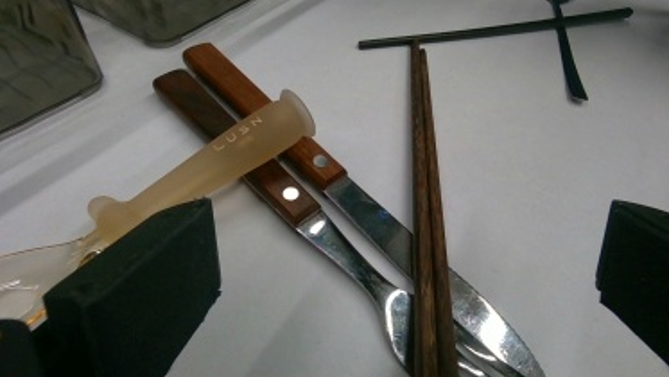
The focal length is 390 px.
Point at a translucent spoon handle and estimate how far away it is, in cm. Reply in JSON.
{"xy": [277, 126], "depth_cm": 14.1}
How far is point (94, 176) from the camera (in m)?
0.15
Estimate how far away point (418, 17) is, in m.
0.26
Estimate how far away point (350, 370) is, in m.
0.12
